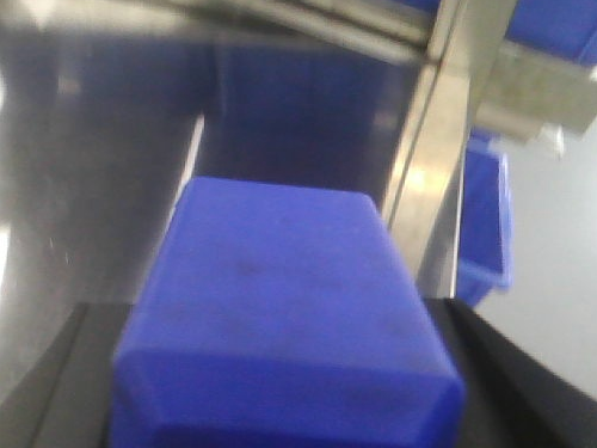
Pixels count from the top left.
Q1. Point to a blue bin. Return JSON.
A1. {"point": [481, 224]}

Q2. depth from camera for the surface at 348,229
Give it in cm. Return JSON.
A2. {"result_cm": 10.5}

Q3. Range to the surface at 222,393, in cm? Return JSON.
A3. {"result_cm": 6.9}

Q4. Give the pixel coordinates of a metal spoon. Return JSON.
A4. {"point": null}

